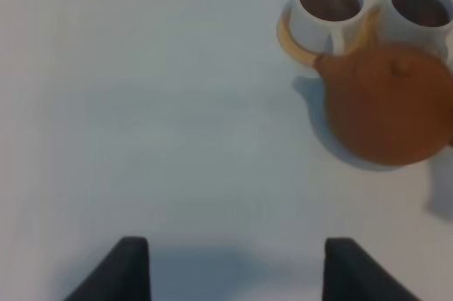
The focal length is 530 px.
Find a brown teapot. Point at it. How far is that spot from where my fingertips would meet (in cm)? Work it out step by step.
Where the fingertips would meet: pixel (242, 253), depth: about 12.4 cm
Brown teapot: pixel (394, 100), depth: about 32.1 cm
Ahead = object depth - fingertip depth = 32.1 - 12.4 = 19.7 cm
Right of the fingertips: about 9.6 cm
Down from the fingertips: about -4.4 cm
Distance = sqrt(ahead^2 + right^2 + down^2) = sqrt(19.7^2 + 9.6^2 + (-4.4)^2) = 22.4 cm
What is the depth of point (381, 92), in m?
0.324
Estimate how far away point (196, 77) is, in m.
0.400
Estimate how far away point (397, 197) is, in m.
0.355
